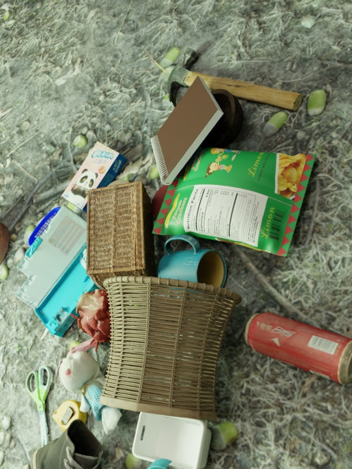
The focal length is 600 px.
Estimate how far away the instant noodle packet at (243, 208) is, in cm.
106.9
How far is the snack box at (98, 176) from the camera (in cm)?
135.7
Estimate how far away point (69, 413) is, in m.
1.128
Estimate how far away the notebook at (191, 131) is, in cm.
116.8
